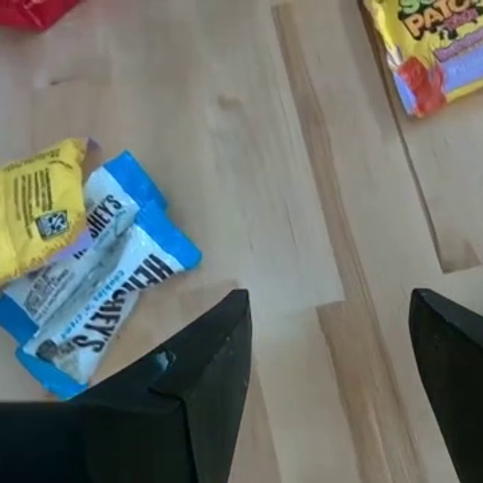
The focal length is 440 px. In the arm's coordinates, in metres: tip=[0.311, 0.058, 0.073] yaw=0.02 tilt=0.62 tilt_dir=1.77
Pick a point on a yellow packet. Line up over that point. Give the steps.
Yellow packet: at (6, 224)
Where the gripper would land: (351, 328)
Gap right in the picture ≈ -0.136 m
Gap up in the picture ≈ 0.040 m
Picture right, in the arm's axes = (cos(yaw), sin(yaw)) = (cos(0.02), sin(0.02)) = (1.000, 0.020)
Picture up, in the arm's axes = (-sin(yaw), cos(yaw)) = (-0.020, 1.000)
Move = gap right · picture right + gap up · picture up = -0.136 · (1.000, 0.020) + 0.040 · (-0.020, 1.000) = (-0.137, 0.037) m
Goal = tip + move = (0.311, 0.058) + (-0.137, 0.037) = (0.174, 0.095) m
Length of the move = √((-0.137)² + 0.037²) = 0.142 m
Lined up already (within 0.02 m)? 0.142 ≥ 0.02, so no
